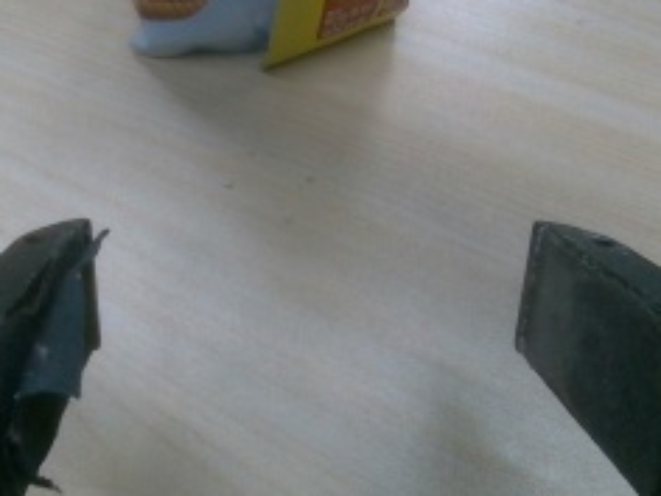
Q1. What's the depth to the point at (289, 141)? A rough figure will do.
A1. The distance from the camera to the point at (289, 141) is 15 cm.

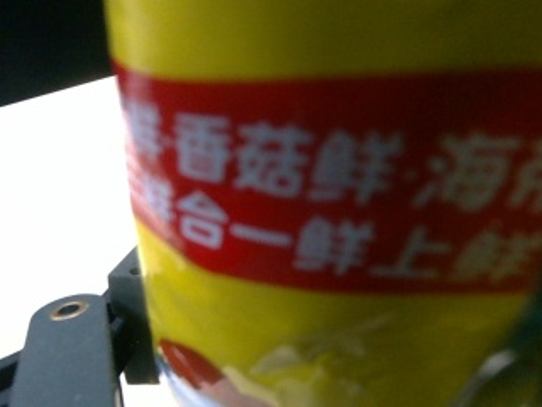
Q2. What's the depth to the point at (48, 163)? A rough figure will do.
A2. The distance from the camera to the point at (48, 163) is 32 cm.

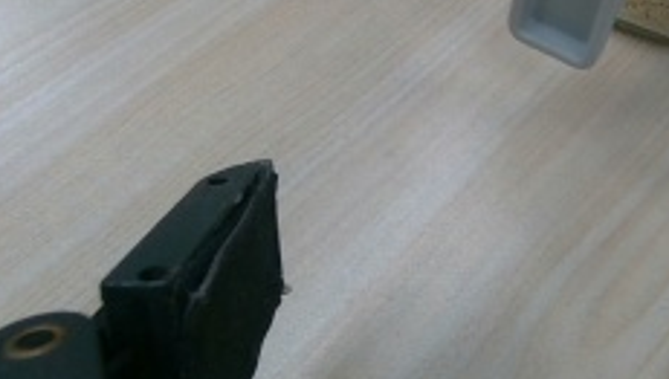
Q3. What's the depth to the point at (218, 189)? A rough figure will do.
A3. The distance from the camera to the point at (218, 189) is 9 cm.

